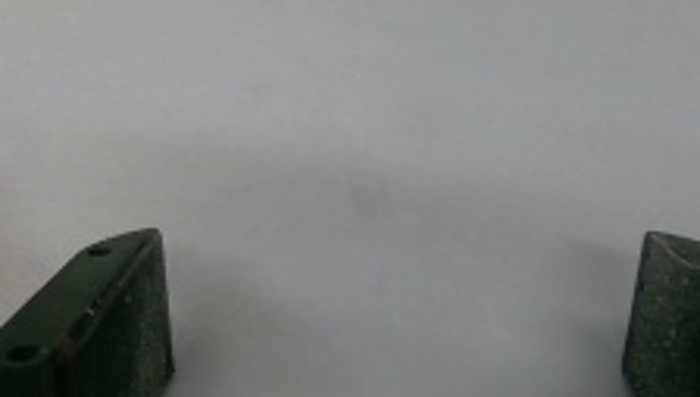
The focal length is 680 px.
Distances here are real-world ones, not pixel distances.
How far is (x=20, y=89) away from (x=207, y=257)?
53 mm

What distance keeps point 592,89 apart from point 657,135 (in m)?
0.01

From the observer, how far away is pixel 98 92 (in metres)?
0.13

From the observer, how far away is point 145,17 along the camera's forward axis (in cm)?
14.1

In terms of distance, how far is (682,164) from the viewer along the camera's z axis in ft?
0.41

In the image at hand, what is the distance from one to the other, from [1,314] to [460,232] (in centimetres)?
7.6

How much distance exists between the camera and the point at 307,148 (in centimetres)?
12.5

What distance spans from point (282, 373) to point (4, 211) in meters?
0.06

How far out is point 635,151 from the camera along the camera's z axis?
0.13 metres

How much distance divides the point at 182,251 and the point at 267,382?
0.03 metres

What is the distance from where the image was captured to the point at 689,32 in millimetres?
143

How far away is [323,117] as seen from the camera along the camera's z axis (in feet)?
0.42

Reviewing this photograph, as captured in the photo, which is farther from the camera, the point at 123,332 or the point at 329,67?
the point at 329,67

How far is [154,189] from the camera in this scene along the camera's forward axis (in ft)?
0.39

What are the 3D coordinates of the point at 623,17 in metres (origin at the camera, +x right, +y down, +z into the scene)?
(0.057, -0.037, 0.145)

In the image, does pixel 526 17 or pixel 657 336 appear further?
pixel 526 17

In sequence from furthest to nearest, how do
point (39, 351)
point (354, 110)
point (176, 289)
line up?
1. point (354, 110)
2. point (176, 289)
3. point (39, 351)

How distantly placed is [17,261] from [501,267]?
81 mm

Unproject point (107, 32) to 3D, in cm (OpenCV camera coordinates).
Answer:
(-4.9, -3.3, 13.9)

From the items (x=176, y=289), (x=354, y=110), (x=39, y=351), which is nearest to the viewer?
(x=39, y=351)

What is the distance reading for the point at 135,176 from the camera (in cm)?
12.1

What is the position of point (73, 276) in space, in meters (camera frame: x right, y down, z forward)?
(-0.031, 0.009, 0.075)

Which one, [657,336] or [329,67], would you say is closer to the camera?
[657,336]
